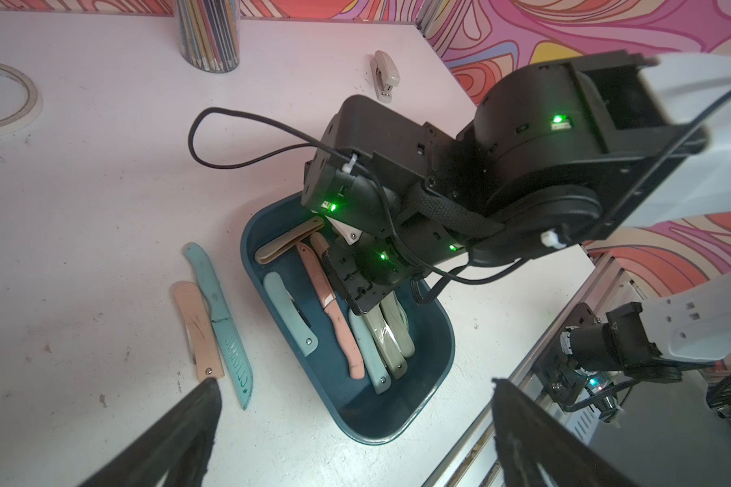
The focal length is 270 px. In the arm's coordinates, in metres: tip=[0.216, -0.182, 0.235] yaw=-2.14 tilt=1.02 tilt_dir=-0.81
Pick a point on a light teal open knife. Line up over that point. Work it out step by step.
Light teal open knife: at (218, 311)
Spot straight below the gripper: (272, 397)
Error right in the picture ~ -0.064 m
Error up in the picture ~ 0.072 m
Picture right, in the arm's axes = (cos(yaw), sin(yaw)) = (cos(-2.14), sin(-2.14)) = (-0.539, -0.842)
Picture up, in the arm's axes = (-sin(yaw), cos(yaw)) = (0.842, -0.539)
Move = error right * picture right + error up * picture up = -0.064 * (-0.539, -0.842) + 0.072 * (0.842, -0.539) = (0.095, 0.015) m
Target = tip + move = (0.216, -0.182) + (0.095, 0.015) = (0.311, -0.167) m
Distance to move = sqrt(0.095**2 + 0.015**2) = 0.096 m
Lined up before moving (within 0.02 m)? 0.096 >= 0.02, so no
